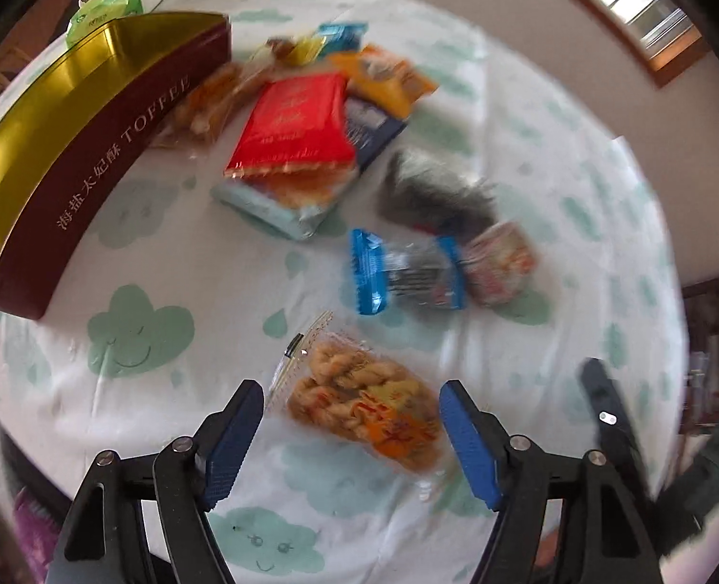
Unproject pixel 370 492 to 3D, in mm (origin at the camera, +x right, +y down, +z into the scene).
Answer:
(6, 101, 124)

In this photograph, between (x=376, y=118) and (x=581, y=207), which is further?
(x=581, y=207)

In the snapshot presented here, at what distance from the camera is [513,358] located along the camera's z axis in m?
0.164

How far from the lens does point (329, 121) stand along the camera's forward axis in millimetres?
128

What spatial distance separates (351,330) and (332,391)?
3.5 cm

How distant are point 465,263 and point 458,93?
191 millimetres

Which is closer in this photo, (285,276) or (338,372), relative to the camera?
(338,372)

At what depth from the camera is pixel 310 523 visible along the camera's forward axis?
11.2cm

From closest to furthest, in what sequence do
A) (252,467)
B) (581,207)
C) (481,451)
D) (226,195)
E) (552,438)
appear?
(481,451) < (252,467) < (226,195) < (552,438) < (581,207)

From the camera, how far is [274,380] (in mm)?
127

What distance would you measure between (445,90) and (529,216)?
0.456ft

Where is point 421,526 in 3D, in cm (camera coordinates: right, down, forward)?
(3.6, 13.1, 12.4)

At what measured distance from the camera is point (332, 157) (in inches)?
4.82

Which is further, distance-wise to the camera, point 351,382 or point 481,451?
point 351,382

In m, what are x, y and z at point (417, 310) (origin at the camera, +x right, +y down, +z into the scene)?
(0.031, 0.010, 0.154)

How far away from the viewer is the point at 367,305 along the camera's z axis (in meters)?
0.133

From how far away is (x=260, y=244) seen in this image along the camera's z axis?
14.1cm

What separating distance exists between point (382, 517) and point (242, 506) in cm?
7.2

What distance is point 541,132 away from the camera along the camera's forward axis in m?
0.251

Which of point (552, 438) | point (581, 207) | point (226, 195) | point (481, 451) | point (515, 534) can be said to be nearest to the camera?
point (515, 534)

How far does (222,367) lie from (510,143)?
285 mm

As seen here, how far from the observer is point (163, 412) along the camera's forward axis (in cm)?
10.9

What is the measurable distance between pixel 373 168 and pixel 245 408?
0.149 meters
